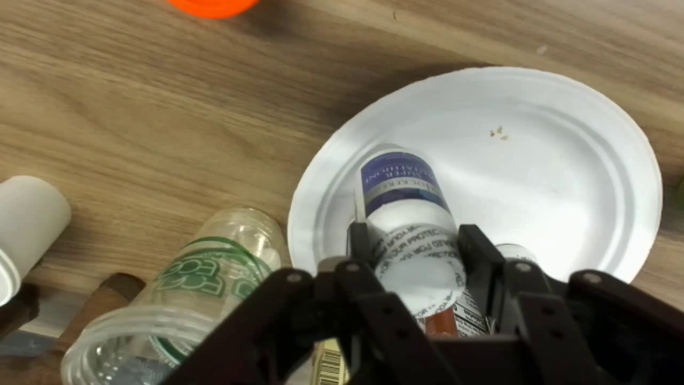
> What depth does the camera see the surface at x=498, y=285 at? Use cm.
The camera is 12.9 centimeters from the surface at x=498, y=285.
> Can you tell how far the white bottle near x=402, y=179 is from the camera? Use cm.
Maybe 18.9 centimeters.
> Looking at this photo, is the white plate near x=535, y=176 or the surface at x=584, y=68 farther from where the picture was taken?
The white plate near x=535, y=176, by depth.
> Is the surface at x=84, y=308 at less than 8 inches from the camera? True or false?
false
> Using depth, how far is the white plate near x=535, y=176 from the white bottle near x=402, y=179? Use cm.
Best guess: 9.6 centimeters.
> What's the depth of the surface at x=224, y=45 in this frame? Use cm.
20.5 centimeters, roughly.
